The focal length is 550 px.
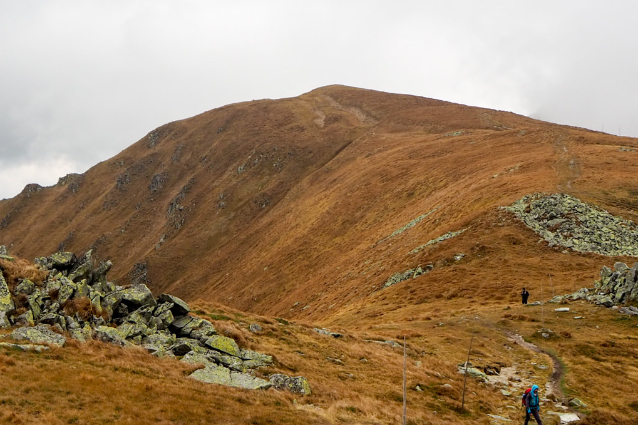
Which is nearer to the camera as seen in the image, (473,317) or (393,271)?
(473,317)

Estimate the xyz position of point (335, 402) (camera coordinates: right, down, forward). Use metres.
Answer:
(0.82, 9.60, 27.35)

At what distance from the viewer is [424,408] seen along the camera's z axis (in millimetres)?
28085

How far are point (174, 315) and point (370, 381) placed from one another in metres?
12.7

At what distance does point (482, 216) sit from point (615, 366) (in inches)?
1433

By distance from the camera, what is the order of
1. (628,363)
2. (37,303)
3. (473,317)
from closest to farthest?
(37,303), (628,363), (473,317)

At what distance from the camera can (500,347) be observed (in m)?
41.8

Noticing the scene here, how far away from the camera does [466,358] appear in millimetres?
38192

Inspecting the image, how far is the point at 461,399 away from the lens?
100 feet

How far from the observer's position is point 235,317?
41.4 metres

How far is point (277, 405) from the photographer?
2507cm

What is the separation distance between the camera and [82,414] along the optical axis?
790 inches

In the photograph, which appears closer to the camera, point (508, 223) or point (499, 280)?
point (499, 280)

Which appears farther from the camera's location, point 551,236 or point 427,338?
point 551,236

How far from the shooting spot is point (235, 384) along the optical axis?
87.7 ft

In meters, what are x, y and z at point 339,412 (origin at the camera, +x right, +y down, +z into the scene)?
(0.92, 9.57, 25.90)

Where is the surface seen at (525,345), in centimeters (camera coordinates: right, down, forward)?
(1574, 1030, 4218)

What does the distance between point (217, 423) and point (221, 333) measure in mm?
11590

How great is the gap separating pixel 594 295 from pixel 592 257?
985cm

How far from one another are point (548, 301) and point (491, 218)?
2022cm

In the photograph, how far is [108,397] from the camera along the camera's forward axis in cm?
2185

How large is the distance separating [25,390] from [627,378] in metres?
34.5

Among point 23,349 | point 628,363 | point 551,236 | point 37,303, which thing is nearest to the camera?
point 23,349
